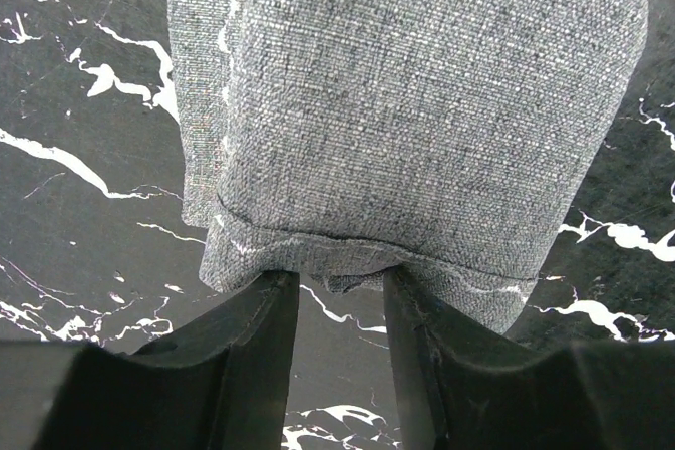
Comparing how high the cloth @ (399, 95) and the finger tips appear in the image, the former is higher.
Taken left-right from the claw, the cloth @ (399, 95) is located 0.014 metres right.
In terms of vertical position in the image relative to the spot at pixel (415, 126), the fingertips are further down.
